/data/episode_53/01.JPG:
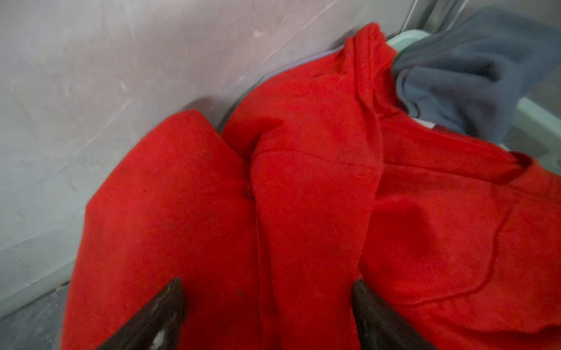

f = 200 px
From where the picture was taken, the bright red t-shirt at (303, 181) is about 11.4 cm away.
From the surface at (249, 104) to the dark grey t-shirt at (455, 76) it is 16.5 cm.
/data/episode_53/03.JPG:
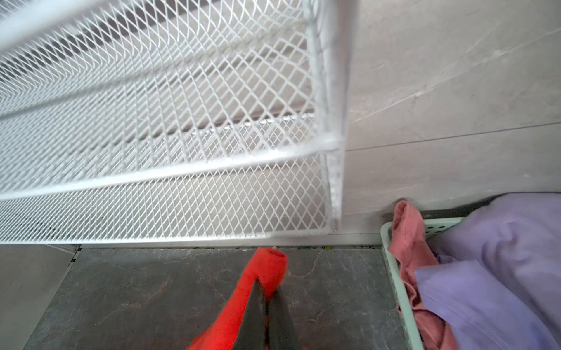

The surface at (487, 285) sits 19.4 cm from the camera.
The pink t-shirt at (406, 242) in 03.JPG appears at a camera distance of 26.1 cm.
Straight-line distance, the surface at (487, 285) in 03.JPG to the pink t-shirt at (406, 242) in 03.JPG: 7.7 cm.
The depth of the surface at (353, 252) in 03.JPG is 37.4 cm.
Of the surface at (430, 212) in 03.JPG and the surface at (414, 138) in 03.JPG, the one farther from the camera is the surface at (430, 212) in 03.JPG.
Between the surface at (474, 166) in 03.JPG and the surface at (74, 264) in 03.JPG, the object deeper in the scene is the surface at (74, 264) in 03.JPG.
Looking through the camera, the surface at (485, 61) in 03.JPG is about 15.0 cm away.
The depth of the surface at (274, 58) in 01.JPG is 18.0 cm.
